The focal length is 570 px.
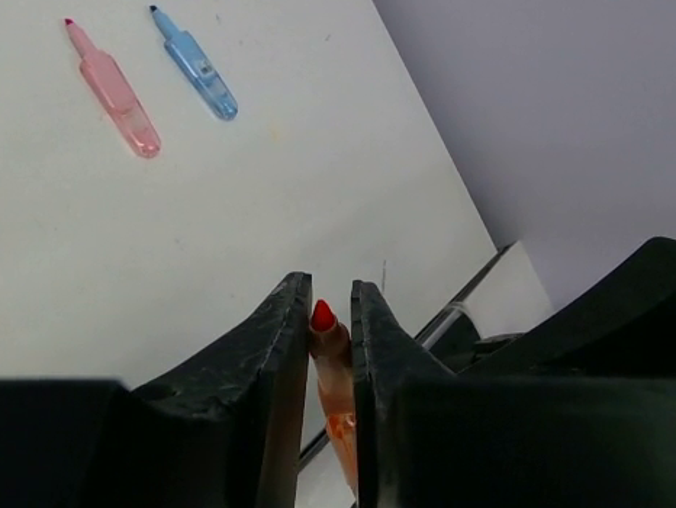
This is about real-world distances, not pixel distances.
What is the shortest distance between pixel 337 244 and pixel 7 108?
0.971 ft

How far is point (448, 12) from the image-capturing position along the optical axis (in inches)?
27.87

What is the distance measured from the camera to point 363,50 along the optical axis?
0.68 m

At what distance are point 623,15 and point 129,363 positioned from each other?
59.4cm

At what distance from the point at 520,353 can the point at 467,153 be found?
0.62 meters

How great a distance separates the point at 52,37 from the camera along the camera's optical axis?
0.42 m

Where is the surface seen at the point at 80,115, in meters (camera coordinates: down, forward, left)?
(-0.102, 0.415, 0.188)

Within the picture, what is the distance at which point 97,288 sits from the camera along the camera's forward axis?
0.39m

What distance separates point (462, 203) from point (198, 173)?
14.92 inches

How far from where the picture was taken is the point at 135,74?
45.5 cm

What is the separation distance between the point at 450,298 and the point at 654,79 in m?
0.33

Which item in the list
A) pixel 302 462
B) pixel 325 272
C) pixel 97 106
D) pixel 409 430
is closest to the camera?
pixel 409 430

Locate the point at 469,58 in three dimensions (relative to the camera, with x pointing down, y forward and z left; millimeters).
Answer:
(-251, 717, -169)

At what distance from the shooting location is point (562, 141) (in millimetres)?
688

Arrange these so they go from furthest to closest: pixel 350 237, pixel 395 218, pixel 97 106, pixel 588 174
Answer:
pixel 588 174 > pixel 395 218 > pixel 350 237 > pixel 97 106

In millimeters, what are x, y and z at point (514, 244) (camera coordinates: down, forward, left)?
(-13, 773, -241)

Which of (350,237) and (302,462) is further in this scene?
(350,237)

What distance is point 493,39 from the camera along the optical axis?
0.69 meters

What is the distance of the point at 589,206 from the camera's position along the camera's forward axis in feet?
2.30

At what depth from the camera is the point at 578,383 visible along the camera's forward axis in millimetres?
35

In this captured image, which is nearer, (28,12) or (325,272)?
(28,12)

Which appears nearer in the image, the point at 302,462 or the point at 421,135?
the point at 302,462

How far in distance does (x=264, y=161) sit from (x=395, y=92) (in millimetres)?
251
